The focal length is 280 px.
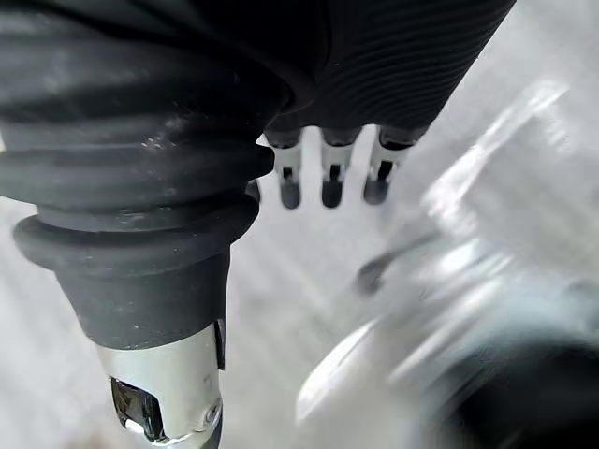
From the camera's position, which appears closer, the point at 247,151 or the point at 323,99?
the point at 247,151

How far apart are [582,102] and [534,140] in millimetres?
109

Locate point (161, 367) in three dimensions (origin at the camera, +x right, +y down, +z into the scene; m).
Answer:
(-0.035, 0.036, 0.077)

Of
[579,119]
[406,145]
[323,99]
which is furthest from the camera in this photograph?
[579,119]

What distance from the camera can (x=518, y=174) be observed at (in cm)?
52.1

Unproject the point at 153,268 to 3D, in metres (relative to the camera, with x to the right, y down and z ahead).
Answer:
(-0.029, 0.007, 0.060)

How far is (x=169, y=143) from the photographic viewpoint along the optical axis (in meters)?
0.051

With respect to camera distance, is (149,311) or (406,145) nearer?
(149,311)

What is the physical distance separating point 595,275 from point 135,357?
0.736 metres

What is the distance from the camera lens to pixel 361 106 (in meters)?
0.092

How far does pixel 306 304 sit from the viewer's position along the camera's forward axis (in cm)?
59.0

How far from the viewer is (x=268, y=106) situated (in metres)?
0.064

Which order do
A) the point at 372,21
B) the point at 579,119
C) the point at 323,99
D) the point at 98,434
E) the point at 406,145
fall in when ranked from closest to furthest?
1. the point at 372,21
2. the point at 323,99
3. the point at 406,145
4. the point at 579,119
5. the point at 98,434

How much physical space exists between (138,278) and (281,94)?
5.3 centimetres

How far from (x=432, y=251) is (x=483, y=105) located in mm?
288

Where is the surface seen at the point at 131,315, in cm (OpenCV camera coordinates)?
(-3.8, 1.9, 6.8)

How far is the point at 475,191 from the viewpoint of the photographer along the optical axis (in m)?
0.533

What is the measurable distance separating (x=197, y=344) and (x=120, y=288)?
0.095ft

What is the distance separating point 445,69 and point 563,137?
0.640 m

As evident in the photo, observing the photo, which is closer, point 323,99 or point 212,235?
point 212,235

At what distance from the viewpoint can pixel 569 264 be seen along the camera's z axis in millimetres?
511

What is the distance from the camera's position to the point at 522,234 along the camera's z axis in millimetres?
522

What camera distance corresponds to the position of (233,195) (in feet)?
0.232
